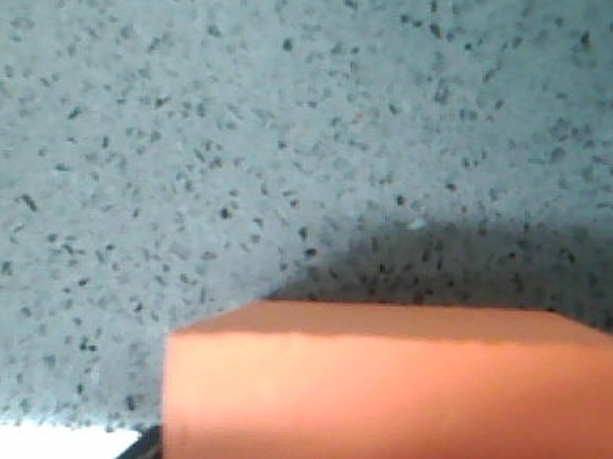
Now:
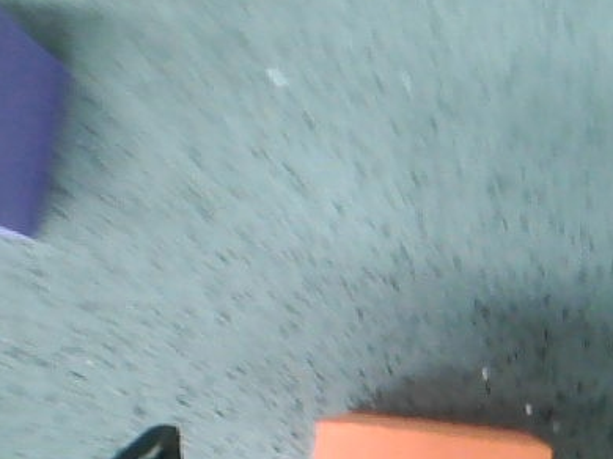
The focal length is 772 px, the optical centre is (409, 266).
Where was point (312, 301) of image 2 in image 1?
out of view
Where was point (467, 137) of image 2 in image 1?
out of view
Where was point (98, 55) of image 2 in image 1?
out of view
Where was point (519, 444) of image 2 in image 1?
moved
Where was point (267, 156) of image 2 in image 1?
out of view
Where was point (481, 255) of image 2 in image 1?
out of view
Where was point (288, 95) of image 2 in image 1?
out of view
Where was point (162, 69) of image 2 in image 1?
out of view
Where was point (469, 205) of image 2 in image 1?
out of view
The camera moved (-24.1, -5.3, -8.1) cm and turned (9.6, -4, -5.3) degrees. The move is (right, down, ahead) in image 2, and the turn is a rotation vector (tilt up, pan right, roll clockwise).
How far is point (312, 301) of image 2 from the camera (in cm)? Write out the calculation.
Same point in image 1: out of view, so can't triangulate
Depth ≈ 25.7 cm
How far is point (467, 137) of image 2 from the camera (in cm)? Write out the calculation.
Same point in image 1: out of view, so can't triangulate
Depth ≈ 26.5 cm
